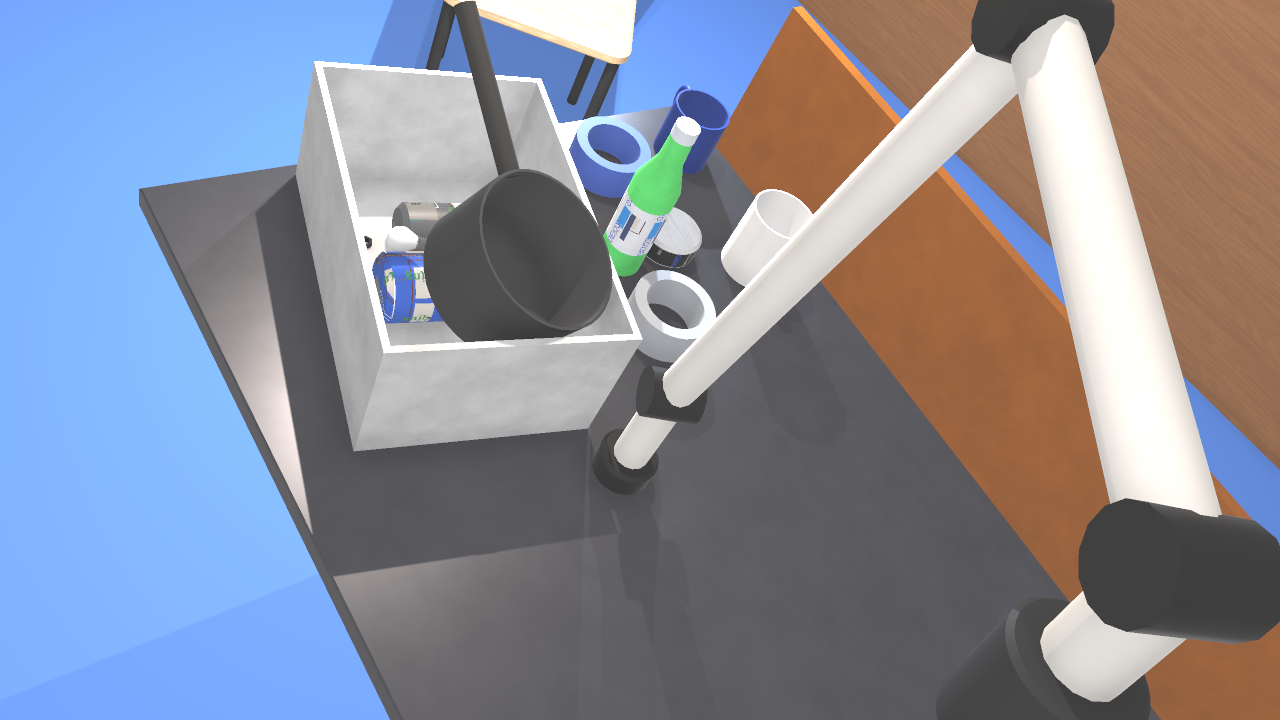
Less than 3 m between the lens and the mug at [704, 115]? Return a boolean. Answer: true
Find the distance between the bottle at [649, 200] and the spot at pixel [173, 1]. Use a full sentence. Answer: In the real scene, the bottle at [649, 200] and the spot at pixel [173, 1] are separated by 1.90 m, point to point.
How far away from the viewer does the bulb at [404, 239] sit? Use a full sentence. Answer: From the look of it, the bulb at [404, 239] is 1.12 m from the camera.
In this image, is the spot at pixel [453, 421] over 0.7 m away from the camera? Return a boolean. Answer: true
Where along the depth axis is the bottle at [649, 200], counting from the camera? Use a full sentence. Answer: From the look of it, the bottle at [649, 200] is 1.22 m from the camera.
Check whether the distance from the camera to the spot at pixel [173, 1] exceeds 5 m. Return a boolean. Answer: false
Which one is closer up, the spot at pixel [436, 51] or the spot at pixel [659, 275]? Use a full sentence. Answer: In the comparison between the spot at pixel [436, 51] and the spot at pixel [659, 275], the closer to the camera is the spot at pixel [659, 275].
